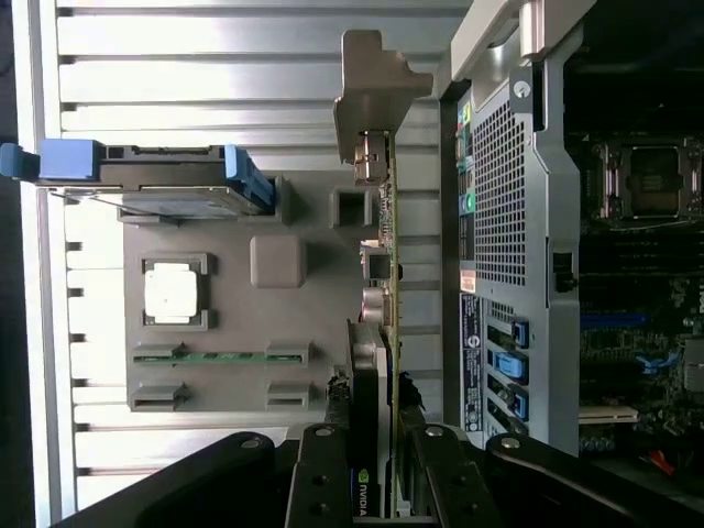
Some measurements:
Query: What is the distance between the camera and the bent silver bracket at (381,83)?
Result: Approx. 11.9 cm
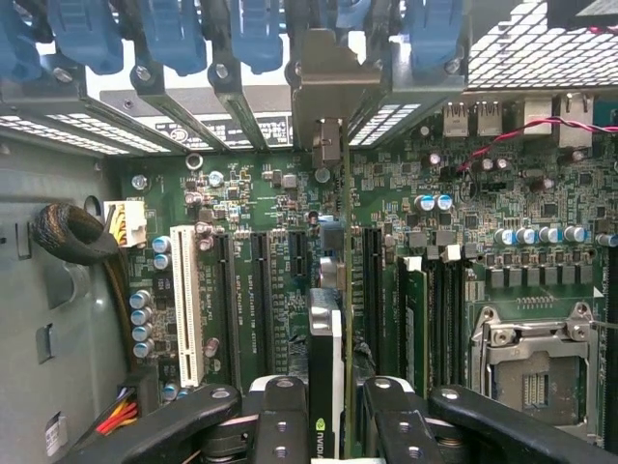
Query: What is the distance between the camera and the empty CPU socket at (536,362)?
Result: Approx. 21.9 cm
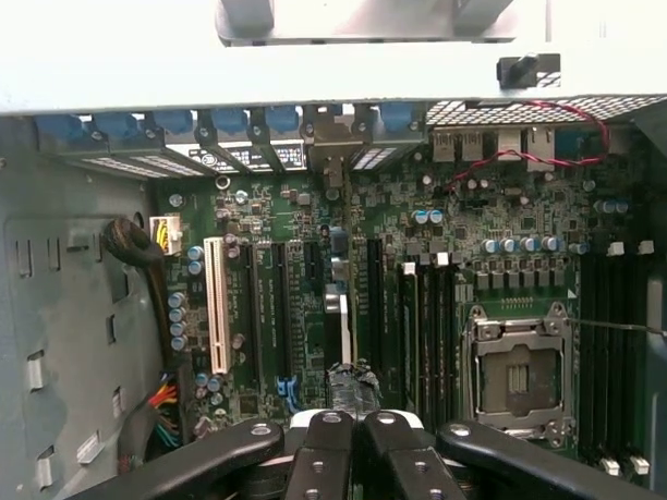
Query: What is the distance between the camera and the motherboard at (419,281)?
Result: Approx. 27.8 cm
